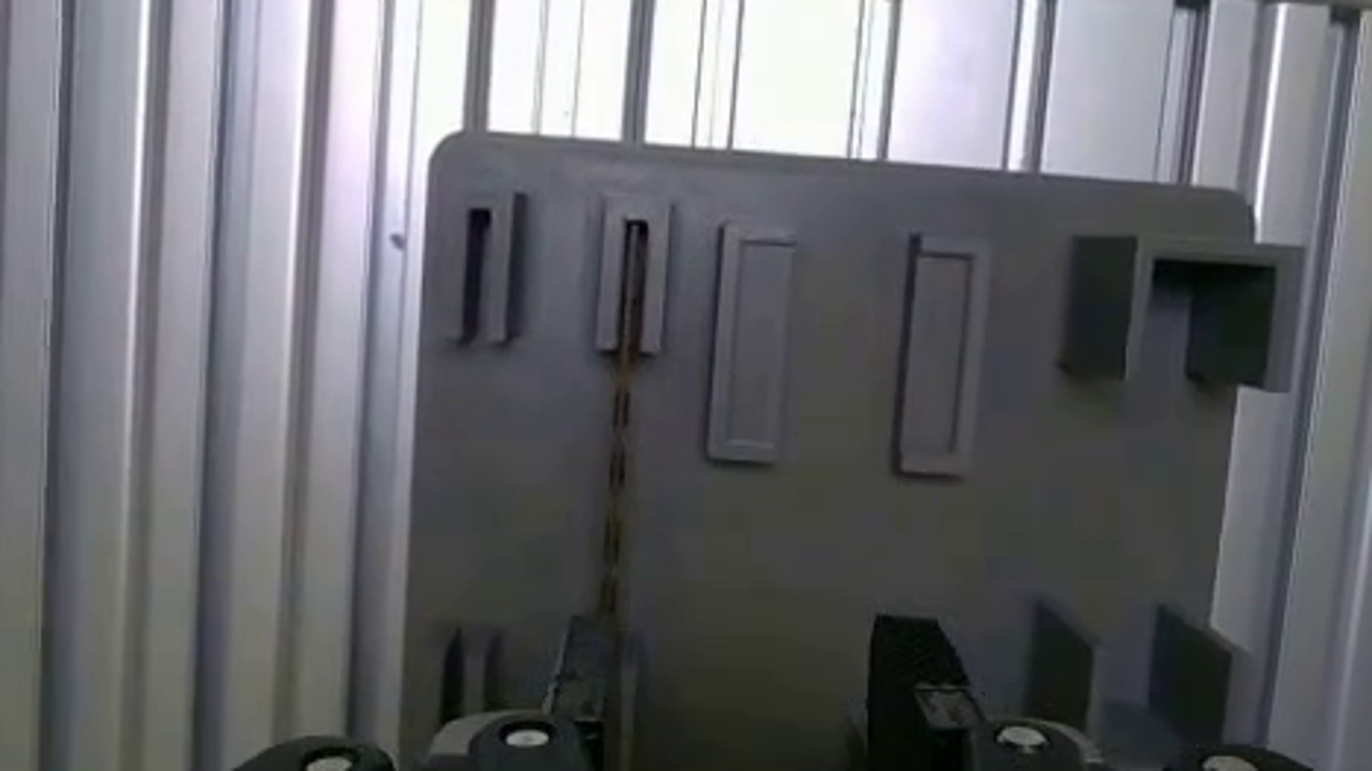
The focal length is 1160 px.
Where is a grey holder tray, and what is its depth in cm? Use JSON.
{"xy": [933, 391], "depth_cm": 28.3}
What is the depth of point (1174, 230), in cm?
28.8
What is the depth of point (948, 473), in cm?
28.2
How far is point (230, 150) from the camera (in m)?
0.289
